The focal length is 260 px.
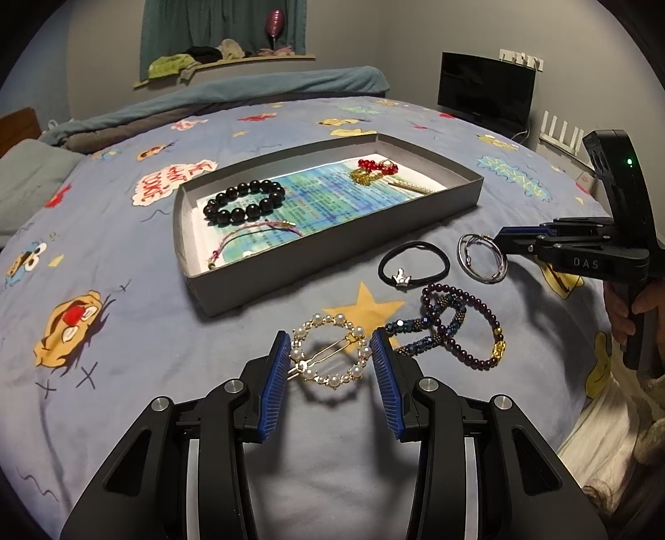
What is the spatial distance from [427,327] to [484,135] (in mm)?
779

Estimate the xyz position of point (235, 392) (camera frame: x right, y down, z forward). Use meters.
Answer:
(-0.031, 0.038, 0.072)

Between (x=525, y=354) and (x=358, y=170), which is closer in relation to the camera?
(x=525, y=354)

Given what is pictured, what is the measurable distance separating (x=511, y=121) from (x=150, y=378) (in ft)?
5.81

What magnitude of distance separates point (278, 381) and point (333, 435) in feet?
0.17

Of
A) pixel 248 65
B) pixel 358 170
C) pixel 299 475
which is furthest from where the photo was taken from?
pixel 248 65

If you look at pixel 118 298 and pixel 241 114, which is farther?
pixel 241 114

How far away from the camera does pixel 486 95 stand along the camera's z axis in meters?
1.09

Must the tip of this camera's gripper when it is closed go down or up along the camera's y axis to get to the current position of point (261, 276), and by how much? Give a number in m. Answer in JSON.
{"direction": "up", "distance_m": 0.034}

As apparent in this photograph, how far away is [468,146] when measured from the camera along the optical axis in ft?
1.53

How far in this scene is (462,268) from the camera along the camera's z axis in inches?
7.49

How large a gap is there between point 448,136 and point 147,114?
1.15 m

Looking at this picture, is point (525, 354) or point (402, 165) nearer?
point (525, 354)

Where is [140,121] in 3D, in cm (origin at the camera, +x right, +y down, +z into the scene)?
(-81.3, -64.7, 70.4)

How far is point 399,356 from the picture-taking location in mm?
95

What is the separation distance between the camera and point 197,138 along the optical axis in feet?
1.76

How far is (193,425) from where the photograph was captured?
0.06 m

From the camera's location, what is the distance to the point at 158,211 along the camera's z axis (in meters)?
0.26

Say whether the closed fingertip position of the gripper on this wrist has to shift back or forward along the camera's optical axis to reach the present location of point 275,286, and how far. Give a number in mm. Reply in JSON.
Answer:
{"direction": "forward", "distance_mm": 38}

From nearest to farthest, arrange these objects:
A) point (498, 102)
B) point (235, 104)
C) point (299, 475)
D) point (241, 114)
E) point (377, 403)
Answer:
point (299, 475)
point (377, 403)
point (241, 114)
point (235, 104)
point (498, 102)

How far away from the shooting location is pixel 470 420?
0.06 meters

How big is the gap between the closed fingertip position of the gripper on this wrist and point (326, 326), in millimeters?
24

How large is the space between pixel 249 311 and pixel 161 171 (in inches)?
15.15

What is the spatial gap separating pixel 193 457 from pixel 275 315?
0.333 ft

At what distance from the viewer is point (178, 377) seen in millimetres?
119

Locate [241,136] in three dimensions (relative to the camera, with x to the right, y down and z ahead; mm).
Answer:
(-208, -314, 497)

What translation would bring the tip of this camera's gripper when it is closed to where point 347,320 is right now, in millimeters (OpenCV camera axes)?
(10, -6, 27)
